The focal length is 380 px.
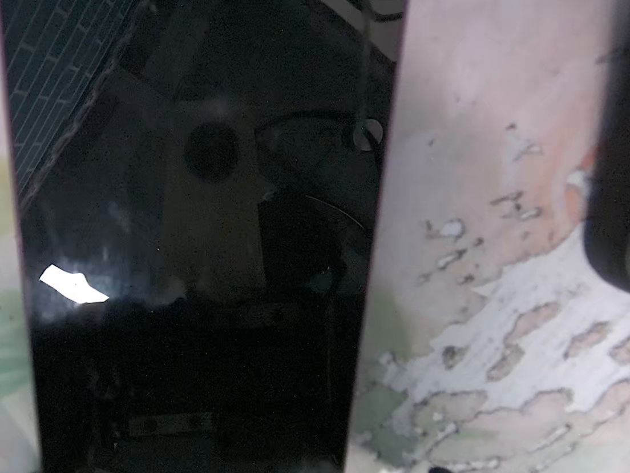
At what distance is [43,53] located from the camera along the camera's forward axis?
0.216 feet

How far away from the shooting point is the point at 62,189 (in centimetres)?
7.0

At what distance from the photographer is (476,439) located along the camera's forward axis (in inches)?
4.25

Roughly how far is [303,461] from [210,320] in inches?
1.66

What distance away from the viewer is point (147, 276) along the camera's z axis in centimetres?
7.7

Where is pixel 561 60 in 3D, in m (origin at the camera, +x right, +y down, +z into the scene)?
(0.049, -0.033, 0.095)

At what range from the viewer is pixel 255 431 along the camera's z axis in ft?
0.293

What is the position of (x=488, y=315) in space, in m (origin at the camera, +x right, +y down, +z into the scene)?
(0.040, 0.018, 0.102)

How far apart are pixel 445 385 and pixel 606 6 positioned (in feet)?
0.268

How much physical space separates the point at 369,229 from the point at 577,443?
0.270ft

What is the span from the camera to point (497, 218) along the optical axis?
98 millimetres

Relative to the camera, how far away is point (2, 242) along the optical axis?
0.068 metres

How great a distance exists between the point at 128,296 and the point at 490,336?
8.6cm

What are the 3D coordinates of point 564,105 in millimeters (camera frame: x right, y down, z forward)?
(51, -25, 97)

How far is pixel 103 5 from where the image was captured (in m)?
0.067

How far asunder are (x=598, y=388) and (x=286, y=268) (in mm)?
88

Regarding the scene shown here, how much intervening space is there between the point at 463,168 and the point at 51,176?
0.087 meters

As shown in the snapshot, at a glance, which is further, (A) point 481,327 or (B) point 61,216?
(A) point 481,327

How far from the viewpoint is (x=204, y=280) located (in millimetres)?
80

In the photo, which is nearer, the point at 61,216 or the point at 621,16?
the point at 61,216
